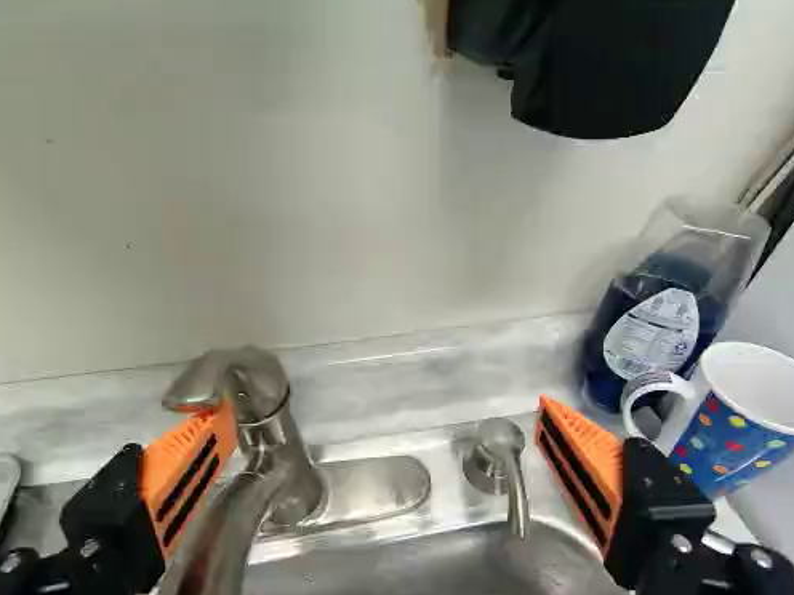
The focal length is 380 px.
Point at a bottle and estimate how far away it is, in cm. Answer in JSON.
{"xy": [692, 259], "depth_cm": 28.1}
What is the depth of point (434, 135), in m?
0.266
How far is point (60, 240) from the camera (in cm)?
27.1
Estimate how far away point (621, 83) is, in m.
0.169
